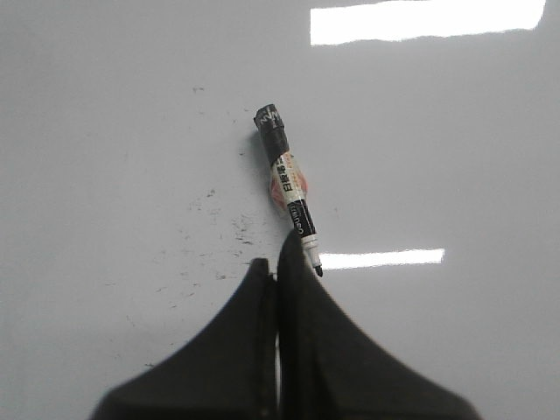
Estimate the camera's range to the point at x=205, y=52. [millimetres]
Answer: ~375 millimetres
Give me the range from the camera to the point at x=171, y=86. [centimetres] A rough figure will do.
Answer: ~37 centimetres
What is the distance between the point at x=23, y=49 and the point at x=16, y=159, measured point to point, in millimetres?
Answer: ~99 millimetres
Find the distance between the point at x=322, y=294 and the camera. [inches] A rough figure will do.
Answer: ~4 inches
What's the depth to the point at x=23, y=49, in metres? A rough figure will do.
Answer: ~0.37 metres
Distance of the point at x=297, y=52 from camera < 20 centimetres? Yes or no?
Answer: No
